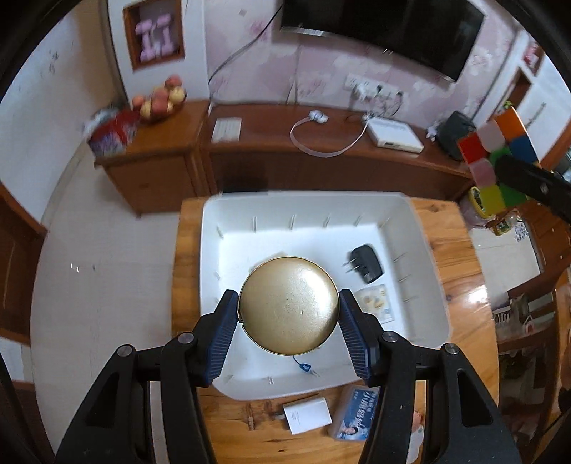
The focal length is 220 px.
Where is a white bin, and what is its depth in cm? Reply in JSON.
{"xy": [418, 231], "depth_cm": 28.7}
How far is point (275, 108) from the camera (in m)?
1.007
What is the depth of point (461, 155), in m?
1.005
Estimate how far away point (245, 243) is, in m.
0.330
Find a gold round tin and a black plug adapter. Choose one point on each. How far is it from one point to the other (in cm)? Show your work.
Gold round tin: at (289, 305), depth ~ 10.3 cm
Black plug adapter: at (366, 264), depth ~ 31.1 cm
Difference across the image ~ 11.8 cm
Depth difference = 31.1 - 10.3 = 20.8 cm
Distance = sqrt(difference across the image**2 + depth difference**2) = sqrt(11.8**2 + 20.8**2) = 23.9 cm
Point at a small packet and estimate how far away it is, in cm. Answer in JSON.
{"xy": [375, 303], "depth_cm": 27.9}
